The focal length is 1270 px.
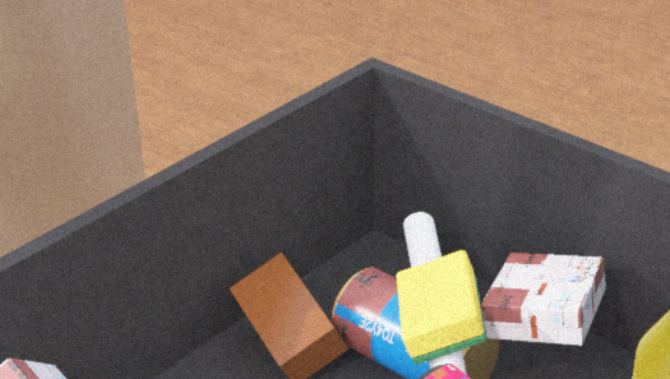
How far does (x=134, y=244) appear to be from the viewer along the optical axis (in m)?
0.930

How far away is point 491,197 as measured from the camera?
104.6cm

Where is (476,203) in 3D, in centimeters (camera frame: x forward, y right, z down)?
(106.2, 11.9, 1.2)

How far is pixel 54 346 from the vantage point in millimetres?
904

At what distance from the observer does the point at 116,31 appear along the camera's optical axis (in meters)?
1.345

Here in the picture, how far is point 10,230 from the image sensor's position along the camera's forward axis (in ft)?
4.343

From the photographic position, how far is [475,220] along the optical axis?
3.514ft

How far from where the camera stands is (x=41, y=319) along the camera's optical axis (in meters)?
0.885

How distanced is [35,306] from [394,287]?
0.274 metres

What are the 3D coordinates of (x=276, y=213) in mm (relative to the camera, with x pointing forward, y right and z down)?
(1046, -48, 20)

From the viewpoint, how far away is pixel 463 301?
2.929 ft

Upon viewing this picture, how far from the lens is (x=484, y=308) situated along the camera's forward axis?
0.918 metres

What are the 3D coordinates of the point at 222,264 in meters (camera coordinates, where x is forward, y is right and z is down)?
(1.016, -0.090, 0.060)
